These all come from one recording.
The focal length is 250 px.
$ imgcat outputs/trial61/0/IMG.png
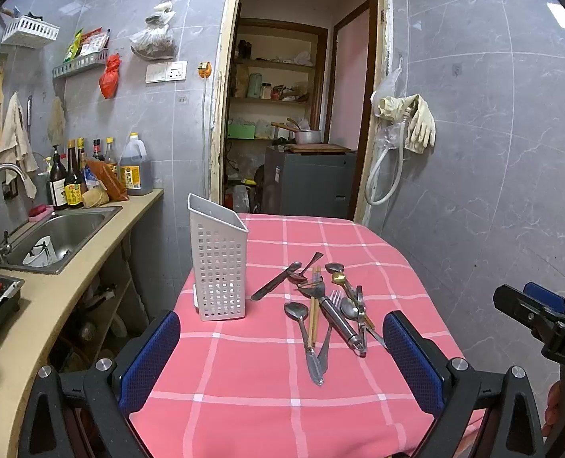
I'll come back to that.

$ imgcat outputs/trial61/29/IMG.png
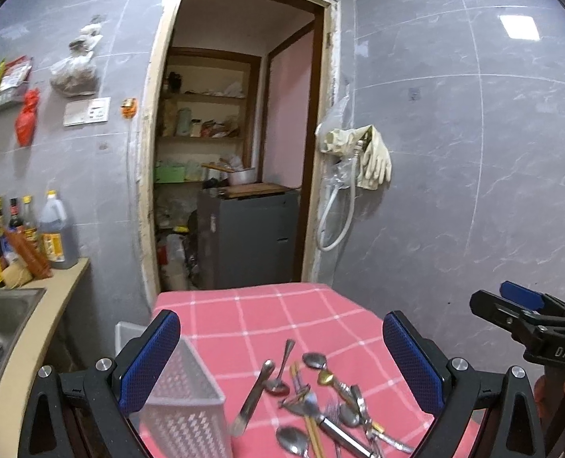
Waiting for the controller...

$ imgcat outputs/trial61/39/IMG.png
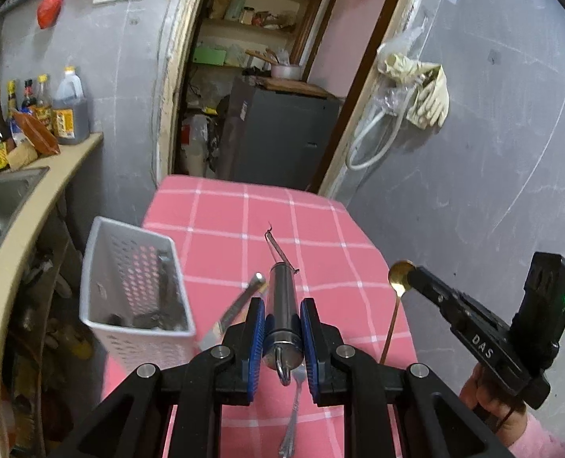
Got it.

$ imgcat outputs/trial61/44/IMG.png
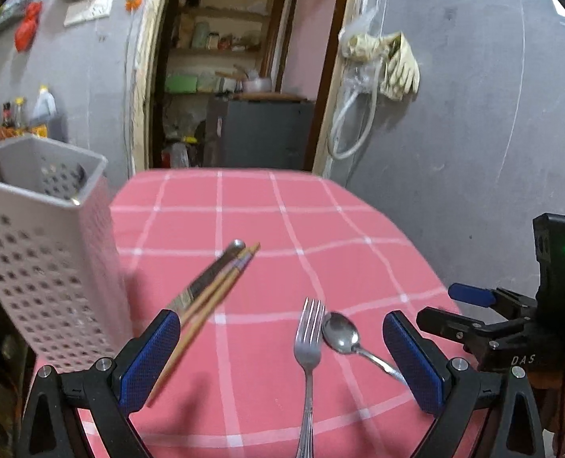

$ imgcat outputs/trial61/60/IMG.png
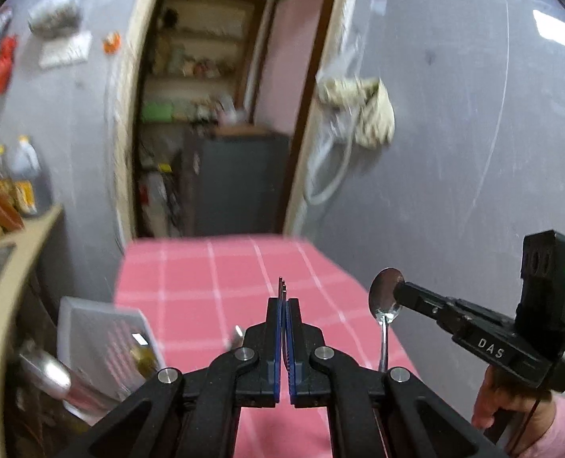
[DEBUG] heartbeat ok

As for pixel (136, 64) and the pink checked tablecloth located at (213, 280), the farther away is pixel (136, 64).
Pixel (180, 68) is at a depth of 150.7 cm.
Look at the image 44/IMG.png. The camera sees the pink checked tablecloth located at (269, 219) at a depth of 37.4 cm.
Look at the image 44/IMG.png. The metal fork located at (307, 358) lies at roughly 18.2 cm from the camera.
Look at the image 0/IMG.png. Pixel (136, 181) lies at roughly 82.7 cm from the camera.
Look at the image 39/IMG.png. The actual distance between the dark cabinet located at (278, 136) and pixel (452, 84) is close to 89.0 cm.
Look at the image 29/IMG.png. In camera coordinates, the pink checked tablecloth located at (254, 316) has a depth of 50.3 cm.
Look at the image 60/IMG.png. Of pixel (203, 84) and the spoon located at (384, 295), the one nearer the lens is the spoon located at (384, 295).
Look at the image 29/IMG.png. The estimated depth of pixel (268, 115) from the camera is 188.1 cm.
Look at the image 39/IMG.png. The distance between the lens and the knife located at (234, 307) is 34.2 cm.
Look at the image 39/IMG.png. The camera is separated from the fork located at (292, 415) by 23.7 cm.
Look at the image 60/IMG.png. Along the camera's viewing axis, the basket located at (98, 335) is 17.3 cm out.
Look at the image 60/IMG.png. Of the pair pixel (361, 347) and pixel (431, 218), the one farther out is pixel (431, 218).
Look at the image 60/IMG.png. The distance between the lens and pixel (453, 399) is 52.7 cm.
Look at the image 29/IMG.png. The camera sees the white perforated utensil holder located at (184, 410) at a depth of 13.5 cm.
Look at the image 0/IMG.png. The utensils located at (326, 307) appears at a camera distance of 37.9 cm.
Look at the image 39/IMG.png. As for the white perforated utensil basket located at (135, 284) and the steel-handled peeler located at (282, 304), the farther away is the white perforated utensil basket.
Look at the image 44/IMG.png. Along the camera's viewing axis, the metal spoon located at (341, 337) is 20.1 cm out.
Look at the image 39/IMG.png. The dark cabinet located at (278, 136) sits 123.4 cm from the camera.
